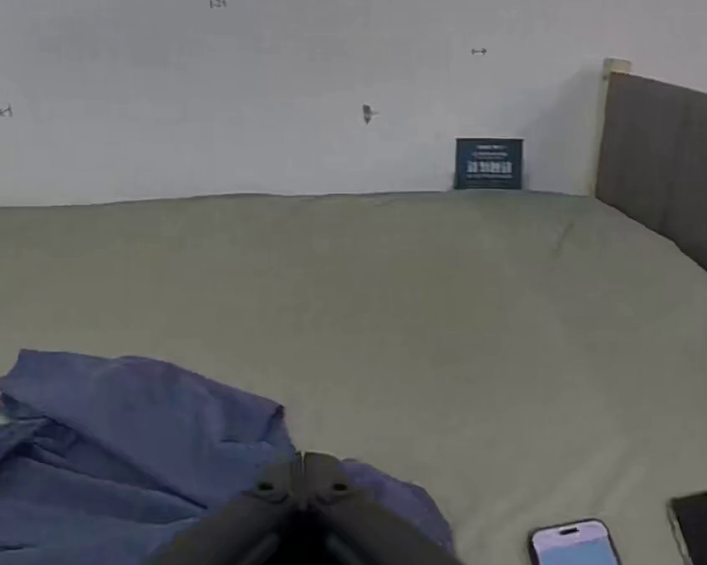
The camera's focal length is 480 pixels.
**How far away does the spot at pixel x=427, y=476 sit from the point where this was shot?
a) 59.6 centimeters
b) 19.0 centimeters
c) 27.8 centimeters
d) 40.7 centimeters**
d

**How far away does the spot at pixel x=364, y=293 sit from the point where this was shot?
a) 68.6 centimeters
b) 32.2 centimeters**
a

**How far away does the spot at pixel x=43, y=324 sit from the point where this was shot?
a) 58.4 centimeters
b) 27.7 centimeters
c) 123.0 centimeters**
a

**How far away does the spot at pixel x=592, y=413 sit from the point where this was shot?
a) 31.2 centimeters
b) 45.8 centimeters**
b

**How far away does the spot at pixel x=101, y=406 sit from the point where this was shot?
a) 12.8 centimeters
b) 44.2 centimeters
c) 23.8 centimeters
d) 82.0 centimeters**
b

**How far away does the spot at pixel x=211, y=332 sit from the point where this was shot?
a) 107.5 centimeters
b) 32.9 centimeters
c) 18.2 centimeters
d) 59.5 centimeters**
d

